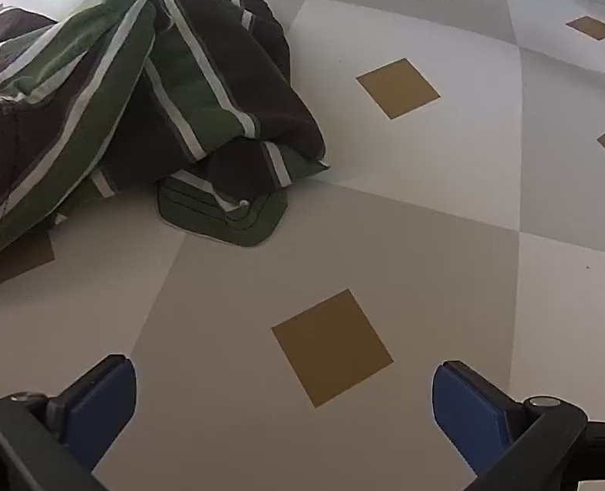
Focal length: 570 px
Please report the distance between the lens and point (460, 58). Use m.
Roughly 0.384 m.
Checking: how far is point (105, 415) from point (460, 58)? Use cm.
About 35.2 cm.
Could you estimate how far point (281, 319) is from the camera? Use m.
About 0.264 m.
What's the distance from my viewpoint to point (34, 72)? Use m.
The camera is 0.248 m from point (34, 72).
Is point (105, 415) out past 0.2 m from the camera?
no
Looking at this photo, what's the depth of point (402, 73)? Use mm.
Its depth is about 371 mm.
